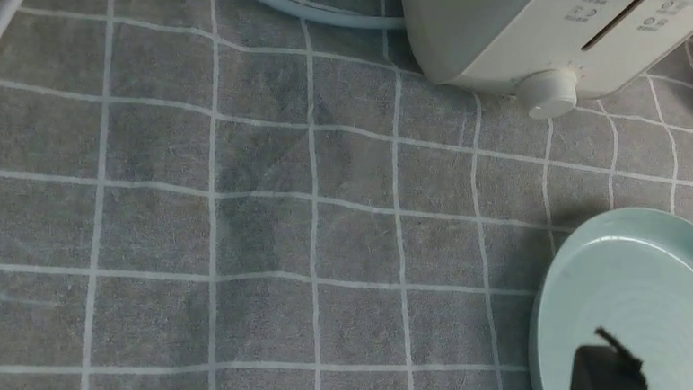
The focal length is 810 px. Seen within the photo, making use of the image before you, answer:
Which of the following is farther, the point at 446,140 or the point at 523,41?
the point at 446,140

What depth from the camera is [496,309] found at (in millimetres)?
417

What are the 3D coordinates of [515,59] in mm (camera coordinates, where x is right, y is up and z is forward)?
(84, 67, 400)

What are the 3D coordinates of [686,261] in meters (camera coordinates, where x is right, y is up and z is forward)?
(0.209, -0.041, 0.491)

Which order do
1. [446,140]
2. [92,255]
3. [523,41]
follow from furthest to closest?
[446,140] > [523,41] > [92,255]

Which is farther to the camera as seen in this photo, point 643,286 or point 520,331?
point 643,286

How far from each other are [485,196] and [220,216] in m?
0.152

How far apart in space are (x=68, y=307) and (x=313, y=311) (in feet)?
0.343

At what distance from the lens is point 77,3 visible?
0.371 metres

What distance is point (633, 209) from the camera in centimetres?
46.7

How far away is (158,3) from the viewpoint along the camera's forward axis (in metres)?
0.386

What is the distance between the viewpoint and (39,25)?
14.19 inches

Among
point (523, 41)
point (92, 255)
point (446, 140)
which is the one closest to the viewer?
point (92, 255)

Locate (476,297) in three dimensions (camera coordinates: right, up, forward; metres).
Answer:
(0.067, -0.053, 0.414)

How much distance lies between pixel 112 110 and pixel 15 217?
0.063 m

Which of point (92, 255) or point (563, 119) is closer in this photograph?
point (92, 255)

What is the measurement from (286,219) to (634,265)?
221 millimetres

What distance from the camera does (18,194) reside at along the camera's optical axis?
33.2cm

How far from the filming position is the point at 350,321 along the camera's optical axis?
0.379 meters

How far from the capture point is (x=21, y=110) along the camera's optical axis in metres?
0.344

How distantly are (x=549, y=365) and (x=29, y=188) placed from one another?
262 millimetres

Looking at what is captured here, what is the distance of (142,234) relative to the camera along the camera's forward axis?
348mm

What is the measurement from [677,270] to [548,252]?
0.100 meters
